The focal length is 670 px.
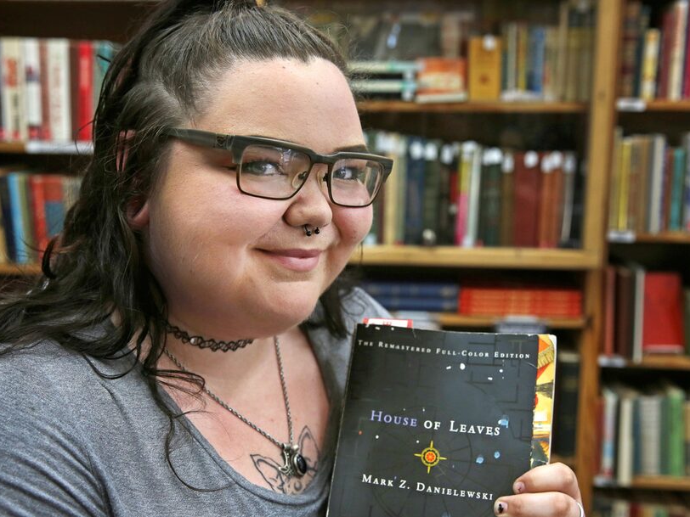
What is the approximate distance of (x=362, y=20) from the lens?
2.31 metres

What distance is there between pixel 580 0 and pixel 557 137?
1.49ft

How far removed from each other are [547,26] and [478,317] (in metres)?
1.03

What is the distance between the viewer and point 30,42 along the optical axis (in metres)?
2.27

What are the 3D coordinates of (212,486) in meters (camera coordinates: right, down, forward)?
(-0.17, 0.29, 0.85)

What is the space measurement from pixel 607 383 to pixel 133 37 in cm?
220

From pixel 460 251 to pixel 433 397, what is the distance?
144cm

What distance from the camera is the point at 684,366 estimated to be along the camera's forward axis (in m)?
2.35

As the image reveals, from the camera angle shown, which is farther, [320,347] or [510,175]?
[510,175]

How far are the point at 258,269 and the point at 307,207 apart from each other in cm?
10

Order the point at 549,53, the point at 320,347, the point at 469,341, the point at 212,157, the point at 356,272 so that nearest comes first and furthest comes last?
1. the point at 212,157
2. the point at 469,341
3. the point at 320,347
4. the point at 356,272
5. the point at 549,53

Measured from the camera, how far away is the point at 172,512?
81 centimetres

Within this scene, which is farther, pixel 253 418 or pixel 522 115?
pixel 522 115

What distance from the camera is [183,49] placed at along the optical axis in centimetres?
87

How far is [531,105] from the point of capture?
91.9 inches

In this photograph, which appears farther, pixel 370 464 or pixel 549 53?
pixel 549 53

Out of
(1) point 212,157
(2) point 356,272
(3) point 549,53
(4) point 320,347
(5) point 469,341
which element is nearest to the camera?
(1) point 212,157

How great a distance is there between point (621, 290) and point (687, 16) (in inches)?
37.2

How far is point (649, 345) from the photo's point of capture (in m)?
2.36

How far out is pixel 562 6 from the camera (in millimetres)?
2282

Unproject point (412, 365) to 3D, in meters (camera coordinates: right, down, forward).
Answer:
(0.10, 0.15, 0.96)

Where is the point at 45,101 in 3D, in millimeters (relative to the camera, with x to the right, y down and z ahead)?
(-1032, -541, 2299)

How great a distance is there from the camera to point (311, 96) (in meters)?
0.82
